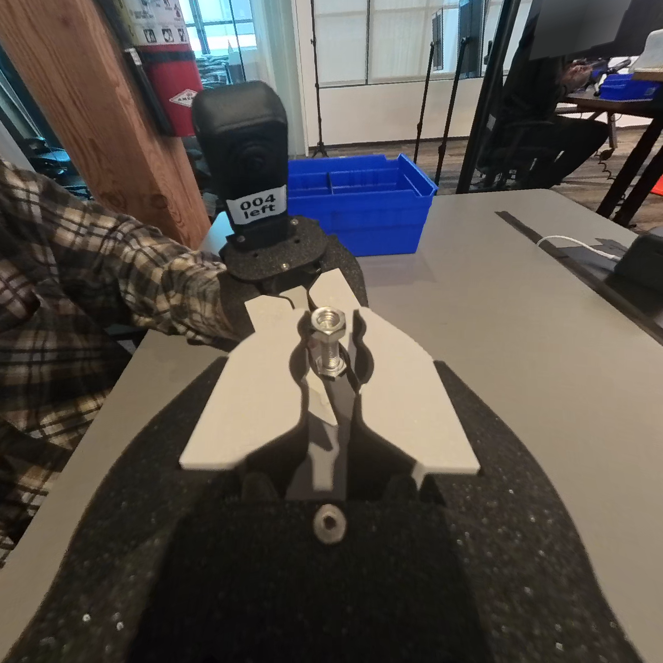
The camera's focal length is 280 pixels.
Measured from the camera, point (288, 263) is 18.6 cm away.
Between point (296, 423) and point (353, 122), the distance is 525.7 cm.
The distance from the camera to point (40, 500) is 23.7 cm.
